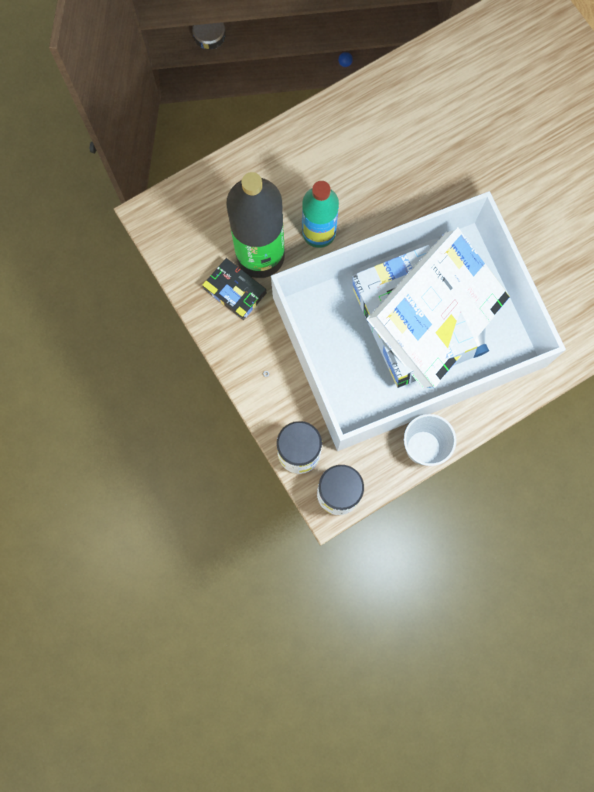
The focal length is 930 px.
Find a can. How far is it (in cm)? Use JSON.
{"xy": [340, 489], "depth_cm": 148.2}
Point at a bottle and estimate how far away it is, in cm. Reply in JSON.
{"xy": [257, 225], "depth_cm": 143.7}
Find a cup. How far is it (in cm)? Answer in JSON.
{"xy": [429, 440], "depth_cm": 160.5}
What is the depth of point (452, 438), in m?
1.532
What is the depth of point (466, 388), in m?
1.505
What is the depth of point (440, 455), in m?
1.576
